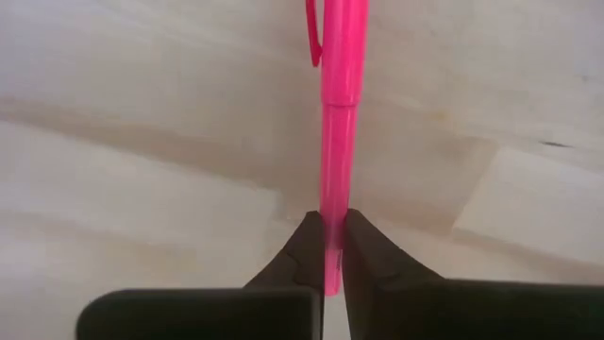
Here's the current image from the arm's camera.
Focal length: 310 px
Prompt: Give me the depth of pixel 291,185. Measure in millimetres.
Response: Approx. 130 millimetres

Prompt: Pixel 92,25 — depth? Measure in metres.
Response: Approx. 0.106 metres

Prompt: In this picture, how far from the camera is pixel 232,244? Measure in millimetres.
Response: Approx. 144 millimetres

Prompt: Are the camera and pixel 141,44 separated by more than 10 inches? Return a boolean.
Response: False

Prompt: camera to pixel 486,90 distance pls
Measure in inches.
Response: Approx. 4.3 inches

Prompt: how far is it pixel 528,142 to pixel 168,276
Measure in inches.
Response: Approx. 6.8 inches

